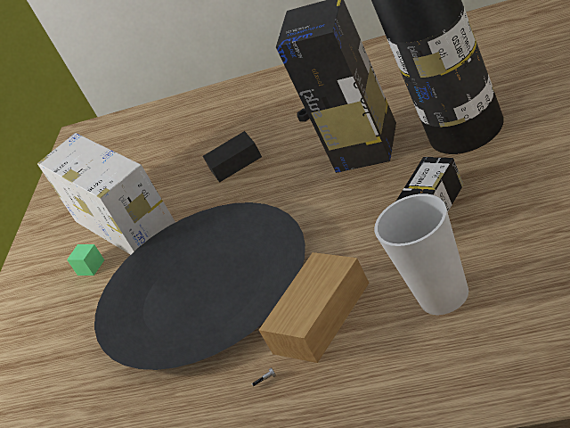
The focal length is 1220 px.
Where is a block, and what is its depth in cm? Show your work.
Location: (85, 259)
Endpoints: (76, 273), (95, 246)
Apparent size = sqrt((95 - 76)**2 + (273 - 246)**2) = 33 px
Actual size ~ 4.0 cm
Distance = focal length * actual size / apparent size = 1220 * 4.0 / 33 = 147.9 cm
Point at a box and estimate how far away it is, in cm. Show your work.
Location: (337, 85)
Endpoints: (302, 6), (370, 165)
Apparent size = sqrt((370 - 302)**2 + (165 - 6)**2) = 173 px
Actual size ~ 19.8 cm
Distance = focal length * actual size / apparent size = 1220 * 19.8 / 173 = 139.6 cm
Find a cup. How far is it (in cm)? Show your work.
Location: (426, 255)
Endpoints: (398, 200), (463, 303)
Apparent size = sqrt((463 - 398)**2 + (303 - 200)**2) = 122 px
Actual size ~ 11.8 cm
Distance = focal length * actual size / apparent size = 1220 * 11.8 / 122 = 118.0 cm
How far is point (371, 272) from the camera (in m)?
1.271
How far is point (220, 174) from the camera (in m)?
1.507
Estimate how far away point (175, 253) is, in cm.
142.2
